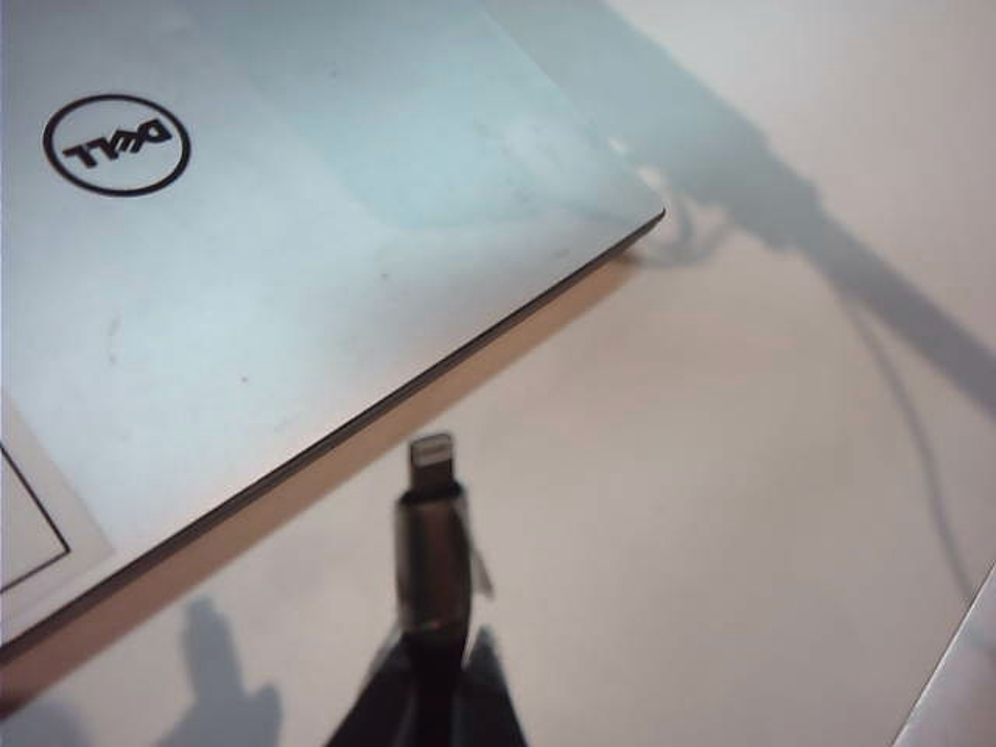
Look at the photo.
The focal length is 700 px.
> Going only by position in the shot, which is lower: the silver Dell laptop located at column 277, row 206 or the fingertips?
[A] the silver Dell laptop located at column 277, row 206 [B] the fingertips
B
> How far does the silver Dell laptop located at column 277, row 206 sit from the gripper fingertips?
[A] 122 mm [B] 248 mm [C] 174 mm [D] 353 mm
C
